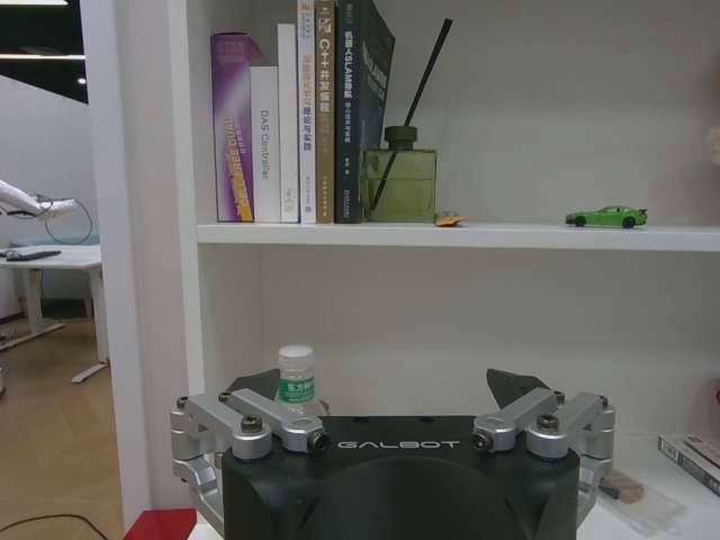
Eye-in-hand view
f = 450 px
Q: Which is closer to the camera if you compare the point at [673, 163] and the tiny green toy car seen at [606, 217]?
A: the tiny green toy car seen at [606, 217]
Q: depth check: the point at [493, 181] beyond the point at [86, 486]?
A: no
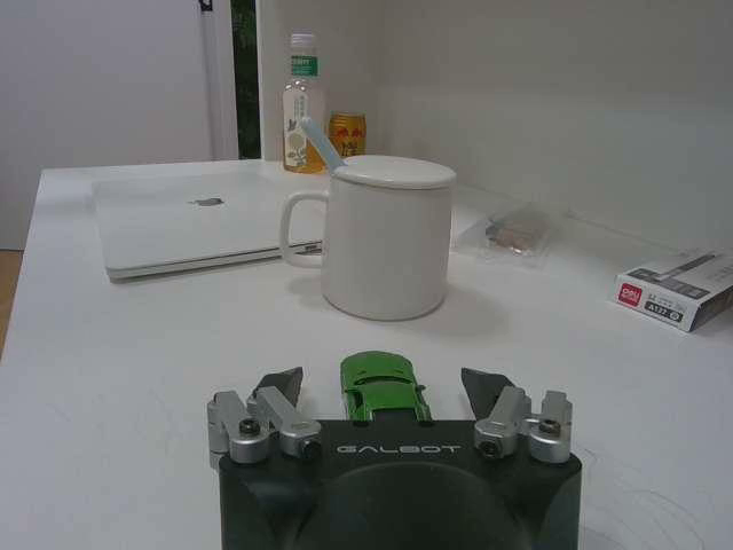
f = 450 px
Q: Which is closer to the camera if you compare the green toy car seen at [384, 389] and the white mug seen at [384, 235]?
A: the green toy car
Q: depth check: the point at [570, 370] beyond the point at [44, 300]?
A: no
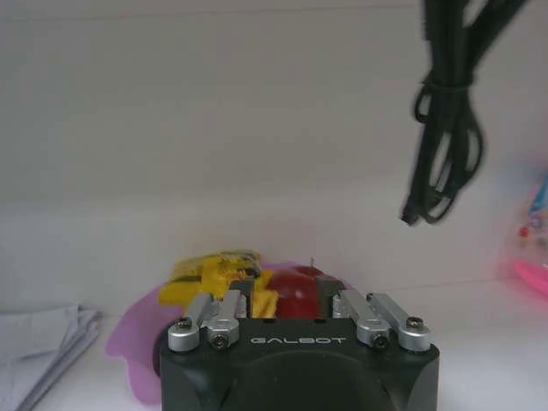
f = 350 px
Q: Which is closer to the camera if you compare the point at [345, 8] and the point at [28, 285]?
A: the point at [345, 8]
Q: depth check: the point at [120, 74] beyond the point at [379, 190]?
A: no
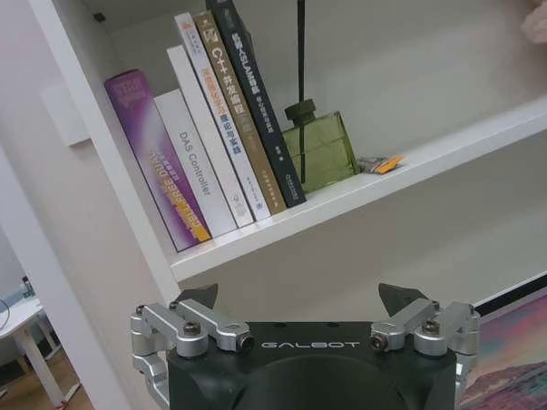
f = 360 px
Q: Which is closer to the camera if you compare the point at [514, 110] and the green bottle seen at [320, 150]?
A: the green bottle seen at [320, 150]
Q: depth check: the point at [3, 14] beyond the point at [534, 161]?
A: no
